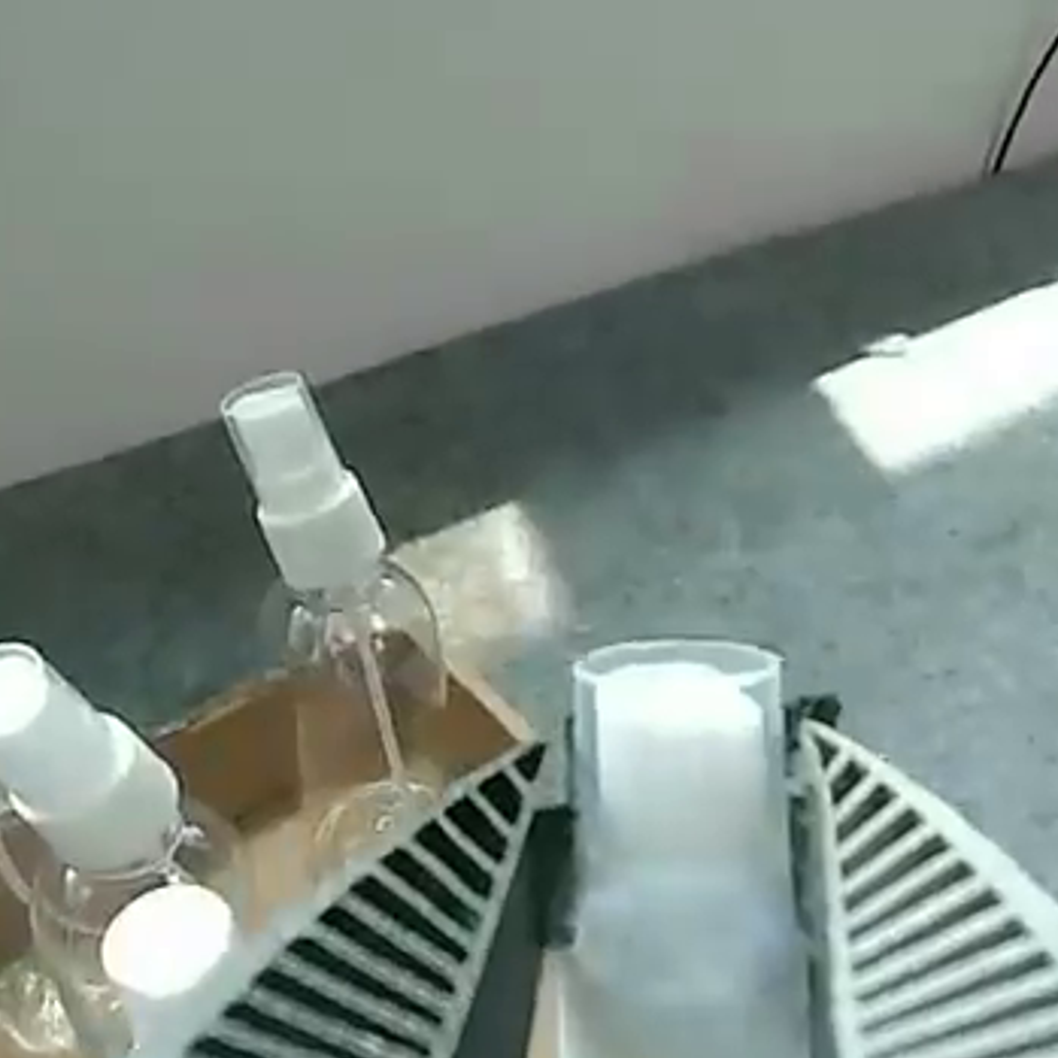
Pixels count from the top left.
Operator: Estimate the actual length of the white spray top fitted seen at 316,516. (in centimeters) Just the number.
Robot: 4
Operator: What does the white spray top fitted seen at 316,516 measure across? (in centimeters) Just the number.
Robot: 2
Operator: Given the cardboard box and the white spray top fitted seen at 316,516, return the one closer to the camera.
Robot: white spray top fitted
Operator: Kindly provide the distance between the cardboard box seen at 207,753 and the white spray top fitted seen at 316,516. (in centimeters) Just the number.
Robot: 10
